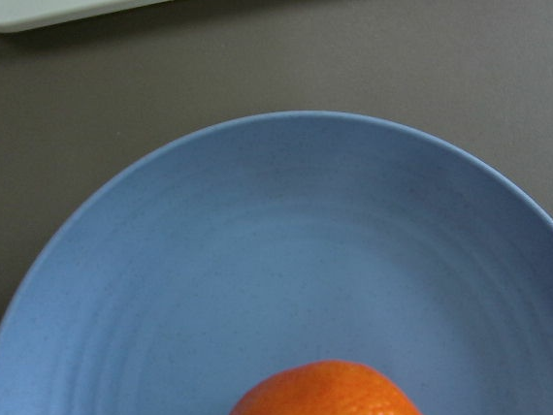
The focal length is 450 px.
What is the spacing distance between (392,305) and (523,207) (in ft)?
0.204

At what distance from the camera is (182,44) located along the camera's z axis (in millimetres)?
213

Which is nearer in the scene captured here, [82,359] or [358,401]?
[358,401]

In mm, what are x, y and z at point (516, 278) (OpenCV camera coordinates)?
(92, 27, 171)

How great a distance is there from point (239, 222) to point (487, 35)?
14.7cm

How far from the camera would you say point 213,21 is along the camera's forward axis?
21.5 centimetres

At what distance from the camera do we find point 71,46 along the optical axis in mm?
214

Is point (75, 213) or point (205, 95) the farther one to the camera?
point (205, 95)

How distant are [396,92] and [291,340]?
0.119 meters

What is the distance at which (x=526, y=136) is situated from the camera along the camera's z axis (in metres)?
0.199

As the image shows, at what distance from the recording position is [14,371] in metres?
0.156

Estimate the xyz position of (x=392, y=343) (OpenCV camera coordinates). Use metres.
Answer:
(0.046, 0.054, 0.178)

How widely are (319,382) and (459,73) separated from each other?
0.500 ft

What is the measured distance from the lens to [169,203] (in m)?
0.176

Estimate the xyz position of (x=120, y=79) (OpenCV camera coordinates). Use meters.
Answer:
(-0.073, -0.060, 0.210)

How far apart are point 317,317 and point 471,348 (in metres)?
0.061

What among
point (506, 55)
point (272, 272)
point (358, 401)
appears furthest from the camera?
point (506, 55)

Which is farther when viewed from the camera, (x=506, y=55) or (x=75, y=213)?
(x=506, y=55)

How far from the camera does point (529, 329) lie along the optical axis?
169 millimetres

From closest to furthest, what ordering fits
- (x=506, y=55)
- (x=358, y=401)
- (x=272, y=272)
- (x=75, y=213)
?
(x=358, y=401) < (x=75, y=213) < (x=272, y=272) < (x=506, y=55)

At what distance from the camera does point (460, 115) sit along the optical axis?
201mm

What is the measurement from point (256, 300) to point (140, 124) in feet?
0.314

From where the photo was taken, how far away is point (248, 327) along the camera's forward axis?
18.1 cm
